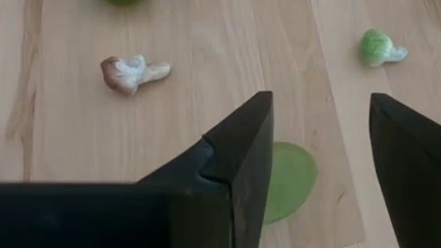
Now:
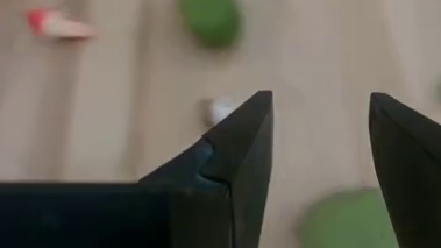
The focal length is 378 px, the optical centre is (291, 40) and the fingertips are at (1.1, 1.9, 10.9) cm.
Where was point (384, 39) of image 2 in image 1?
out of view
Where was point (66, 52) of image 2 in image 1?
out of view
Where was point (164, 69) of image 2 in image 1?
[60, 26]
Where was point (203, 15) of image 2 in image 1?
out of view
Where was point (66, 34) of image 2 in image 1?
out of view
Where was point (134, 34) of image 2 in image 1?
out of view
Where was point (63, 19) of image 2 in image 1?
out of view
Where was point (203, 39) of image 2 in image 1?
out of view
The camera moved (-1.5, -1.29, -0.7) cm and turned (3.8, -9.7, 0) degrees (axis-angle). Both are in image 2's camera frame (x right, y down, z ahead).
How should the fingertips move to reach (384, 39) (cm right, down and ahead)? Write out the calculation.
In image 1: out of view, so can't triangulate
Depth ≈ 30.2 cm
Right of the camera = (x - centre x) * depth / focal length = (384 - 291) * 30.2 / 378 = 7.4 cm
Down from the camera = (y - centre y) * depth / focal length = (39 - 40) * 30.2 / 378 = -0.1 cm
Offset = (right, down, depth) - fingertips = (7.4, -0.1, 30.2) - (1.1, 1.9, 10.9) = (6.3, -2.0, 19.3) cm
Between the fingers? no
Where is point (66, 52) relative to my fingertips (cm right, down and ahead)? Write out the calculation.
In image 1: out of view, so can't triangulate
Depth ≈ 27.1 cm
Right of the camera = (x - centre x) * depth / focal length = (66 - 291) * 27.1 / 378 = -16.1 cm
Down from the camera = (y - centre y) * depth / focal length = (52 - 40) * 27.1 / 378 = 0.9 cm
Offset = (right, down, depth) - fingertips = (-16.1, 0.9, 27.1) - (1.1, 1.9, 10.9) = (-17.2, -1.0, 16.2) cm
Between the fingers? no
